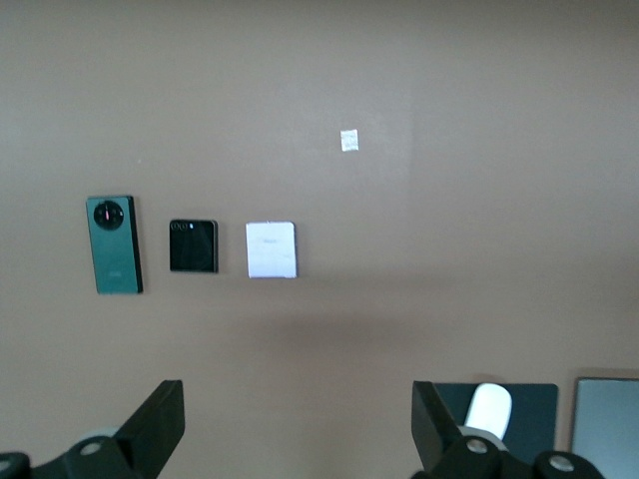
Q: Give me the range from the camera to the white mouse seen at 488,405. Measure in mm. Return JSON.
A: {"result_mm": 607}
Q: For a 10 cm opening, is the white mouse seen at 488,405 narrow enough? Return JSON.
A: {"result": true}
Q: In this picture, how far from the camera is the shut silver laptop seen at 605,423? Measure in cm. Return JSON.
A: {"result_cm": 61.5}
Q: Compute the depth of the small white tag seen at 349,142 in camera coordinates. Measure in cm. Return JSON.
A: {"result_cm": 58.0}
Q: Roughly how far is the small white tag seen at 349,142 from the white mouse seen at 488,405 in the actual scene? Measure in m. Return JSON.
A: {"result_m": 0.465}
